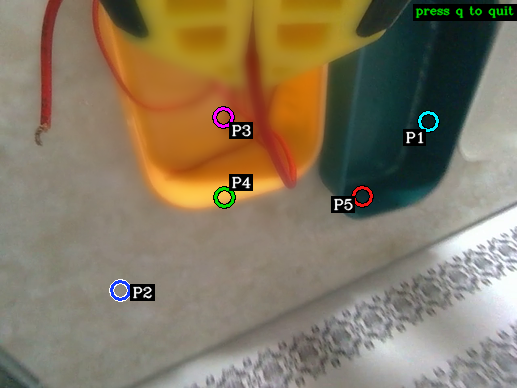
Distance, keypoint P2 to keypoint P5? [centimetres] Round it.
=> Just about 32 centimeters.
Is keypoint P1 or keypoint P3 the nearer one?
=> Closer: keypoint P3
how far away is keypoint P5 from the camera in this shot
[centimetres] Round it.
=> It's 41 centimeters away.
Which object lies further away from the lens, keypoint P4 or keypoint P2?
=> Keypoint P2, it's more distant.
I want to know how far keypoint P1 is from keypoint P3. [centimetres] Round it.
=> Around 27 centimeters, point to point.
